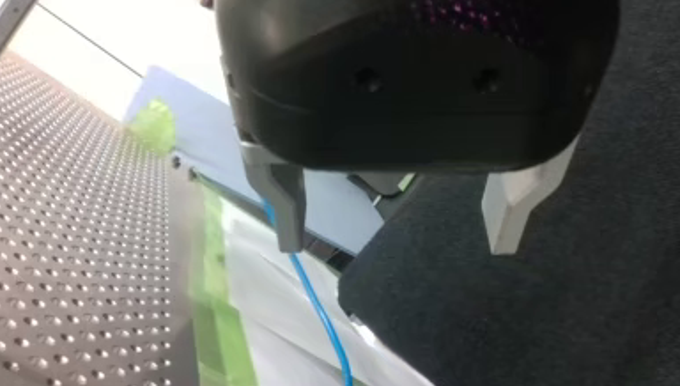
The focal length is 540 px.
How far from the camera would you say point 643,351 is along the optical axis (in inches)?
21.46

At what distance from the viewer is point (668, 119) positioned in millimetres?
691

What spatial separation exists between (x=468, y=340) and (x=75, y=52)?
0.907 metres

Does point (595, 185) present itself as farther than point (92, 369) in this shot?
Yes

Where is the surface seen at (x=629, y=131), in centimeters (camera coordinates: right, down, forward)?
(39.6, -8.4, 72.9)

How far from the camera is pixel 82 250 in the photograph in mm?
393

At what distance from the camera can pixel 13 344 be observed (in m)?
0.263

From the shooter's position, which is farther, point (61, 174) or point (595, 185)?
point (595, 185)

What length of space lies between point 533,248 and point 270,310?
0.407 metres

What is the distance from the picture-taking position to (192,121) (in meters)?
1.031

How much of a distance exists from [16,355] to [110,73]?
38.47 inches

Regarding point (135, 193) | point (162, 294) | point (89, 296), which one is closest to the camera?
point (89, 296)

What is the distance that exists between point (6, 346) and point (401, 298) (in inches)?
25.09

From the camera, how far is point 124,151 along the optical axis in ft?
2.326

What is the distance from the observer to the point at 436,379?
77.2 centimetres

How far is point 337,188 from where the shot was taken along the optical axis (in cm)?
137.7

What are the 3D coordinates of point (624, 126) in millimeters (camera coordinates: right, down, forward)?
(394, -92, 739)

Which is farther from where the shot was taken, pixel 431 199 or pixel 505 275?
pixel 431 199

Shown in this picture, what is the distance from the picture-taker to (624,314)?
1.994 ft

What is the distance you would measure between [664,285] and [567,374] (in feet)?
0.520

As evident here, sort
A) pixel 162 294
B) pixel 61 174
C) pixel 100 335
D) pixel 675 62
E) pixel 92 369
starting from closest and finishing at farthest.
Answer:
pixel 92 369
pixel 100 335
pixel 162 294
pixel 61 174
pixel 675 62

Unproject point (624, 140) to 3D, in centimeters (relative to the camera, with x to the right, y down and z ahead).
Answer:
(39.0, -7.2, 73.0)

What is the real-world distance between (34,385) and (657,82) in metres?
0.784
